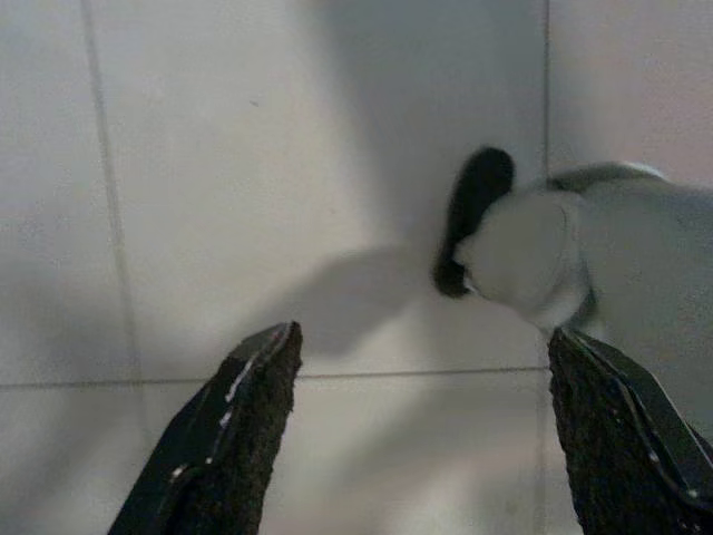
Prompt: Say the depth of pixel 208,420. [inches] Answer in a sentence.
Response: Pixel 208,420 lies at roughly 3.0 inches from the camera.

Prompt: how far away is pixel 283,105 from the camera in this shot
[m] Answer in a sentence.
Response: From the lens, pixel 283,105 is about 0.590 metres away.

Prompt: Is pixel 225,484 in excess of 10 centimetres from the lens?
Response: No

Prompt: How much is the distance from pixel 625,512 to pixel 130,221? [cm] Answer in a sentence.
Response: The actual distance between pixel 625,512 and pixel 130,221 is close to 65.5 centimetres.

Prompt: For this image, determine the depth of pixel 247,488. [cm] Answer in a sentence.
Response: In this image, the depth of pixel 247,488 is roughly 8.2 centimetres.

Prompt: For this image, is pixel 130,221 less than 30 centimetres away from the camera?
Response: No

